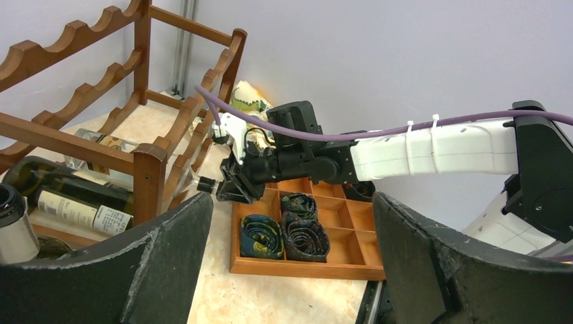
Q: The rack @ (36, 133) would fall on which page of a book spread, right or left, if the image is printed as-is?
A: Left
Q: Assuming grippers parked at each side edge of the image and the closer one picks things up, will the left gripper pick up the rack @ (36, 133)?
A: Yes
